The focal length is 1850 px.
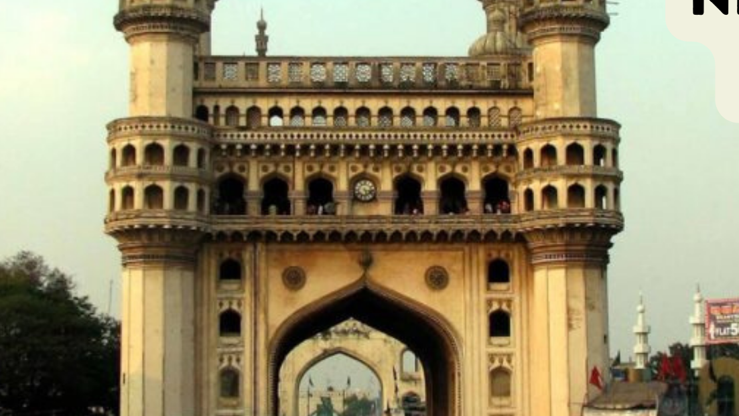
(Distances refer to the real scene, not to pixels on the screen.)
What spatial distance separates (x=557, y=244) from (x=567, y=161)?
7.41ft

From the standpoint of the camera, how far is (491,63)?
52286 millimetres

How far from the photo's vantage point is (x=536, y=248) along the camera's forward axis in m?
50.4

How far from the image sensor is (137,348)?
48508mm

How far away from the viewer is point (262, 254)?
51195mm

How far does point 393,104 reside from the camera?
51.6m

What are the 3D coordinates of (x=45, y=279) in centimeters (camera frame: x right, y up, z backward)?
(-1262, -278, -7250)

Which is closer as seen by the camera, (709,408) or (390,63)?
(390,63)

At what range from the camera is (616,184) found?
50.7m

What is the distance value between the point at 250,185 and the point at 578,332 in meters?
9.92

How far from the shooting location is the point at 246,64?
51.6 m

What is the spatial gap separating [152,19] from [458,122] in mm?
9063

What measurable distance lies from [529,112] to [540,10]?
9.89 feet

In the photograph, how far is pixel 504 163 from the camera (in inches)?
2042

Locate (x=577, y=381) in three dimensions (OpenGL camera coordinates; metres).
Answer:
(5.50, -4.58, -48.98)

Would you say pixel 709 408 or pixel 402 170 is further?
pixel 709 408

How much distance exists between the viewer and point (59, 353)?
62154mm

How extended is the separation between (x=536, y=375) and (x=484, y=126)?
7.06 metres

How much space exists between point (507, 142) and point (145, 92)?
1009cm

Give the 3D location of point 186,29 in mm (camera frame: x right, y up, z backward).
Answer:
(-4970, 4842, -50225)
